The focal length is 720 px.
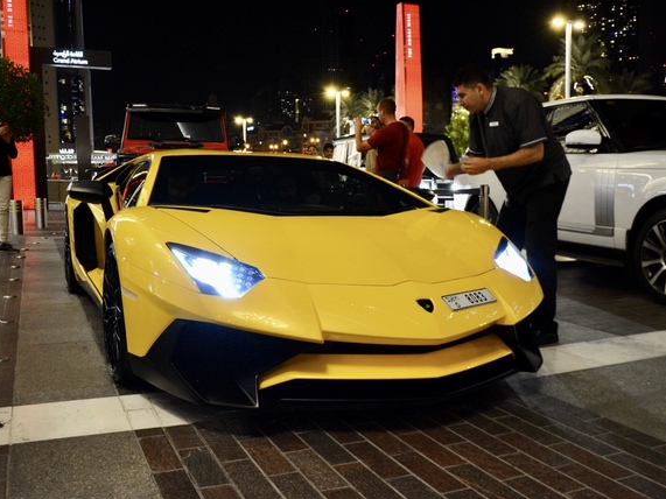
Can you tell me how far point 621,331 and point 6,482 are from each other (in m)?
3.95

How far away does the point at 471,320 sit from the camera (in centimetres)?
313

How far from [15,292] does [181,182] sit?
3.41 metres

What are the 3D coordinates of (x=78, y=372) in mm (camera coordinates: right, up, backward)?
(-1434, -694, -4038)

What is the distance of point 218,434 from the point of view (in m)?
3.07

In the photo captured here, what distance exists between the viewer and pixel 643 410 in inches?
133

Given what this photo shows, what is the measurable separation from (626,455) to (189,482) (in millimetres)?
1695

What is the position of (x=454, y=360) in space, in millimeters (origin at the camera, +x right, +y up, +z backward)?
(521, -478, -3089)

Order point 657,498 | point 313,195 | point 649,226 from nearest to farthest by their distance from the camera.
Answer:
1. point 657,498
2. point 313,195
3. point 649,226

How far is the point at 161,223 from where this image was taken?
11.4 feet

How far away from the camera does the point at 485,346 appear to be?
325 cm

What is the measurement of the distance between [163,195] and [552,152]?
251 cm

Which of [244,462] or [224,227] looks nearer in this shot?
[244,462]

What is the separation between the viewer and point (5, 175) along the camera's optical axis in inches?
380

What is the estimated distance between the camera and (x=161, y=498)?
2.44 meters

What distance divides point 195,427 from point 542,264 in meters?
2.61

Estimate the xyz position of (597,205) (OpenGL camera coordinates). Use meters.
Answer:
(2.29, 0.38, -6.22)

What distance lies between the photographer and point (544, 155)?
184 inches

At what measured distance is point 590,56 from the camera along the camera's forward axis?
5245cm

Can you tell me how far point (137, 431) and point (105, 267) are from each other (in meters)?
1.26

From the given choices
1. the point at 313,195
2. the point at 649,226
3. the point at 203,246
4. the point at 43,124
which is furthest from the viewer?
the point at 43,124

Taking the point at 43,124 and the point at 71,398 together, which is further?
the point at 43,124

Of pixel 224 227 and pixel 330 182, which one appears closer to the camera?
pixel 224 227
